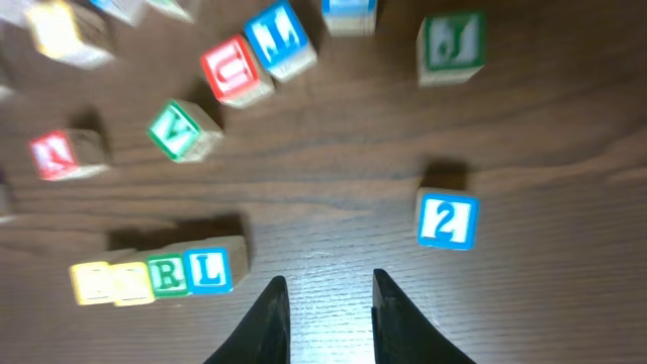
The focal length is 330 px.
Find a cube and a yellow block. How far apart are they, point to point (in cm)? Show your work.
Cube: pixel (241, 84), depth ≈ 19.7 cm
Yellow block: pixel (131, 281), depth ≈ 22.5 cm
Difference across the image ≈ 15.2 cm
Depth difference = 22.5 − 19.7 = 2.8 cm
Straight-line distance = √(difference across the image² + depth difference²) = √(15.2² + 2.8²) = 15.5 cm
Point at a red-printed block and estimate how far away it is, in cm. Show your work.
Location: (55, 161)
Edge pixels: (46, 134), (61, 178)
Size in the image = √((61 − 46)² + (178 − 134)²) = 46 px
Real size ≈ 3.2 cm
Depth = focal length × real size ÷ size in the image = 330 × 3.2 ÷ 46 = 23.0 cm
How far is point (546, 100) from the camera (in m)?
0.20
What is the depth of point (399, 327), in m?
0.06
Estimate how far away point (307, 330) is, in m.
0.24
